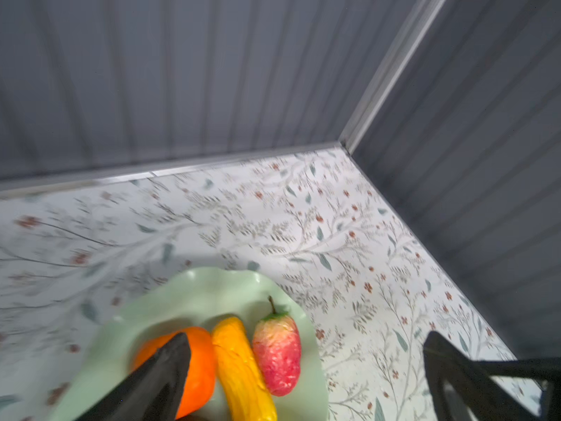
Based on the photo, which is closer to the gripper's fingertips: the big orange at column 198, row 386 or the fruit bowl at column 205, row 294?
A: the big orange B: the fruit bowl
A
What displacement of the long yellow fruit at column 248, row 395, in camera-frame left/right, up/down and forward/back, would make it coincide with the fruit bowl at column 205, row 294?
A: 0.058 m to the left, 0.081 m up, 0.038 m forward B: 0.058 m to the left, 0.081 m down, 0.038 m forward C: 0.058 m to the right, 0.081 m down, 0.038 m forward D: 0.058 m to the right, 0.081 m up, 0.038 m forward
A
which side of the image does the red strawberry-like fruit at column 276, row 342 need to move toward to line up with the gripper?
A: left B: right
B
